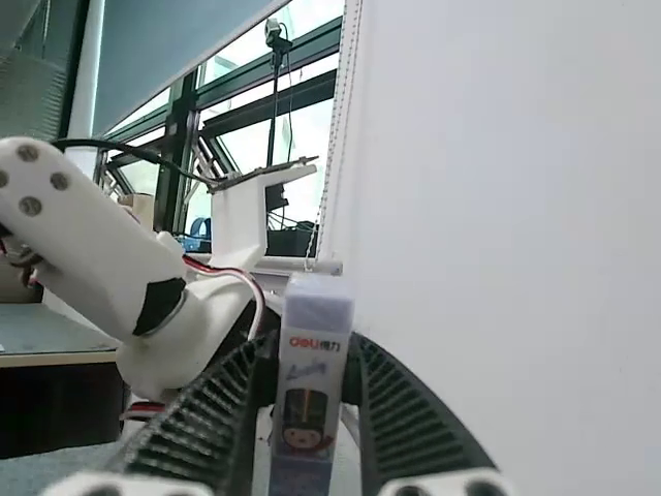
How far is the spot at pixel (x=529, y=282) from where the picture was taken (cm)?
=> Estimated at 50.3 cm.
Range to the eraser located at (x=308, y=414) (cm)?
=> It's about 12.1 cm away.
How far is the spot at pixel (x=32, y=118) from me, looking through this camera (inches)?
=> Looks like 98.1 in.
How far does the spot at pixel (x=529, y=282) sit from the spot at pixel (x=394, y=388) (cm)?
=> Roughly 44.6 cm in a straight line.
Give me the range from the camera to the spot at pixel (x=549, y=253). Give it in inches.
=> The camera is 19.3 in from the spot at pixel (x=549, y=253).
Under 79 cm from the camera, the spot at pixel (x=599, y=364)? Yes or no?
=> Yes.
